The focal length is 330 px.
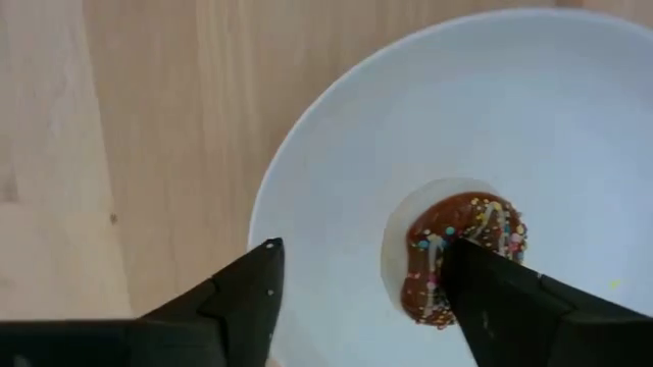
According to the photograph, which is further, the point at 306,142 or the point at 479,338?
the point at 306,142

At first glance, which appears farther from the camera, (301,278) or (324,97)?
(301,278)

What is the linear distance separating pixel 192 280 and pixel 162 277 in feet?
0.051

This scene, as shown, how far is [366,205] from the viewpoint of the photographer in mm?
140

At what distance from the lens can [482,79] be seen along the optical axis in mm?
123

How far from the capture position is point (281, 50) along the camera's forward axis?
0.134 m

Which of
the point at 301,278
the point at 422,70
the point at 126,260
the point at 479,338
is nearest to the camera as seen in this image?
the point at 479,338

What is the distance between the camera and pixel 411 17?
5.03 inches

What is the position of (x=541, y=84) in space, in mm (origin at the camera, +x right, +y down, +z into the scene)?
(79, -38, 122)

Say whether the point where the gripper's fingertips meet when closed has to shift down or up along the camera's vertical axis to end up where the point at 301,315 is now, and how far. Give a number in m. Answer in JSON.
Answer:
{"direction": "down", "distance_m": 0.038}

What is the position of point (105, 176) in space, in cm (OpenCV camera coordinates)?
(-10.5, -0.5, 15.3)

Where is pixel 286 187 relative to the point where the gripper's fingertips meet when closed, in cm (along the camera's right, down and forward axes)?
(-2.7, -1.9, 2.4)

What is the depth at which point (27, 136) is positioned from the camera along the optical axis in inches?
5.89

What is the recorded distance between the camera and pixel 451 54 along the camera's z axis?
11.8 centimetres

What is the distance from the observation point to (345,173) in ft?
0.445

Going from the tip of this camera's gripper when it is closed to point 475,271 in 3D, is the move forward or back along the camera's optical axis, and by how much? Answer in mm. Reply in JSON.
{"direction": "back", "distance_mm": 26}

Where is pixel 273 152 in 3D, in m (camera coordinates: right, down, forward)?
(-0.024, -0.015, 0.146)

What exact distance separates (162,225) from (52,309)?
0.085 m

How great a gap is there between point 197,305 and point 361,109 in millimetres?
91

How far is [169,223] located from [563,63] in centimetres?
17.8

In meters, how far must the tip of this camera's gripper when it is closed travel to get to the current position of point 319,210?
0.033

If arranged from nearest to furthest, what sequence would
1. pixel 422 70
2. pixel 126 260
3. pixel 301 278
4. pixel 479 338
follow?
pixel 479 338 < pixel 422 70 < pixel 301 278 < pixel 126 260

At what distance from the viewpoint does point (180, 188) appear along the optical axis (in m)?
0.153

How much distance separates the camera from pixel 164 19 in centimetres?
13.3

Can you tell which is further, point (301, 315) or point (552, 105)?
point (301, 315)

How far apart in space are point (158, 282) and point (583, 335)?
174 millimetres
